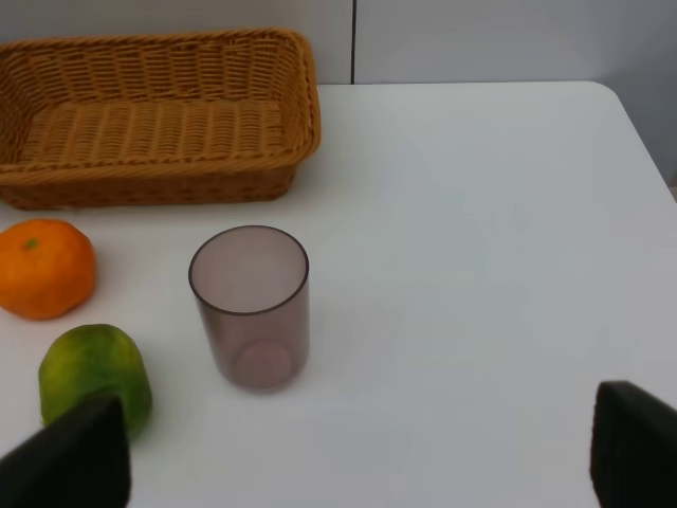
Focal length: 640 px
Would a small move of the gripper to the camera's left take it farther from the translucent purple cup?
No.
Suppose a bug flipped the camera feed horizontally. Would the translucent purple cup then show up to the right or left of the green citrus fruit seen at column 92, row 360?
Left.
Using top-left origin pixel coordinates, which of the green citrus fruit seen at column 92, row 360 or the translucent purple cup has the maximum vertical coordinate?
The green citrus fruit.
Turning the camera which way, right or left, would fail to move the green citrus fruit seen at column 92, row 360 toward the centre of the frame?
Right.
